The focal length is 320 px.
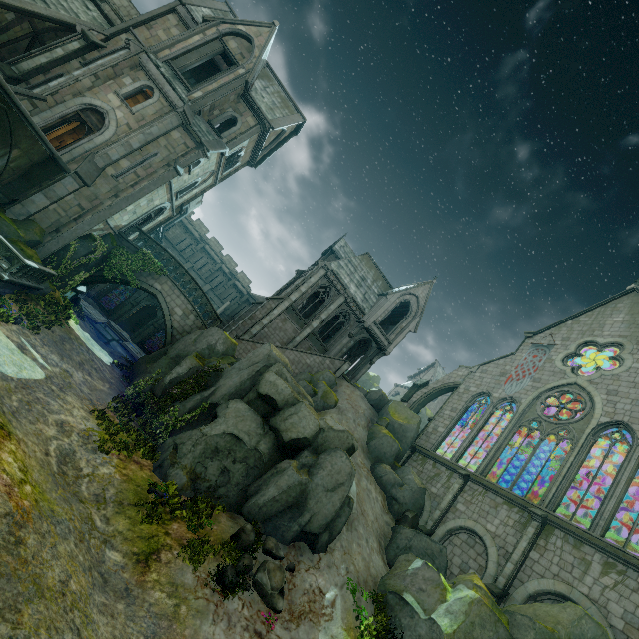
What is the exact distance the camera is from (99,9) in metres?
21.6

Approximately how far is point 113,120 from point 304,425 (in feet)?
66.9

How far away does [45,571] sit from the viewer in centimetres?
613

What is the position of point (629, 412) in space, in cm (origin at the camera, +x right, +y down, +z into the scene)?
(1798, 541, 1853)

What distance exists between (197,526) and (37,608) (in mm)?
6364

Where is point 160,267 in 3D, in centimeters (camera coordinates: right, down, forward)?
(-1126, -371, 2259)

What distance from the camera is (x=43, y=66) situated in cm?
1850

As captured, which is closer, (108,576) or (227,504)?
(108,576)

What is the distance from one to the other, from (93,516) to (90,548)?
3.99 ft

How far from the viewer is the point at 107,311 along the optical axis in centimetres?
3584

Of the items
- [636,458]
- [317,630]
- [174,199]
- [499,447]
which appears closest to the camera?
[317,630]

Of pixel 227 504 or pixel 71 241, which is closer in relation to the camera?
pixel 227 504

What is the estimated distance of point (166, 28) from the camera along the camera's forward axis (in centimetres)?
2144

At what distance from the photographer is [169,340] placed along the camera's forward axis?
22906mm

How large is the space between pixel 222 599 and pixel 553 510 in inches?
683

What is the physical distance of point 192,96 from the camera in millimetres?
20234

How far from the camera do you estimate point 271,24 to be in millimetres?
22156

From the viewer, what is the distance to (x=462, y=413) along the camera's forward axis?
26.5 metres

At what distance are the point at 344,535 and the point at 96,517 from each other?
32.6ft

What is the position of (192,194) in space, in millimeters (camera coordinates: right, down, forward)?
(-10534, -10368, 26438)

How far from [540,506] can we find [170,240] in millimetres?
42813

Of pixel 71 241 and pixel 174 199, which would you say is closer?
pixel 71 241

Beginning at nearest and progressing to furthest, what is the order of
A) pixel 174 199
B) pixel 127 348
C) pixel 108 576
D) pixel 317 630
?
1. pixel 108 576
2. pixel 317 630
3. pixel 174 199
4. pixel 127 348
